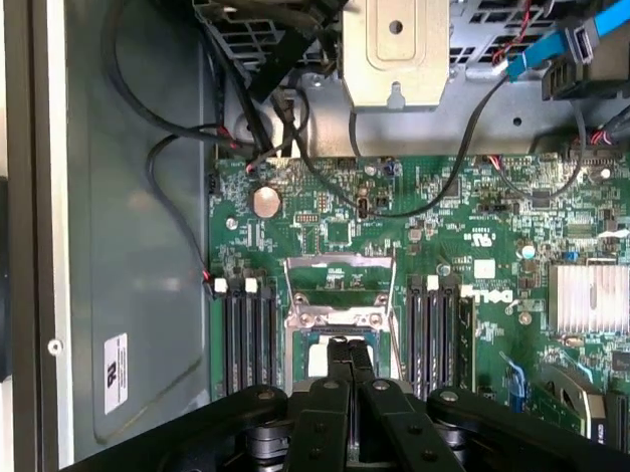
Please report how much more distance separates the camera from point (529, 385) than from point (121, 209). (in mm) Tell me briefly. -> About 69 millimetres further away.
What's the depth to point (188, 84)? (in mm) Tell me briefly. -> Its depth is about 244 millimetres.
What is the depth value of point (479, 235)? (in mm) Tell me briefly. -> Maybe 259 millimetres.
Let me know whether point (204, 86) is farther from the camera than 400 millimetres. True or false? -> false
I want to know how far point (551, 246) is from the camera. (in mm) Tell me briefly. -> It's about 254 millimetres away.
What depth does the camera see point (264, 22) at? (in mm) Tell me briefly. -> Looks like 212 millimetres.
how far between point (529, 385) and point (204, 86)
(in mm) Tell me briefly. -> Somewhere around 283 millimetres.
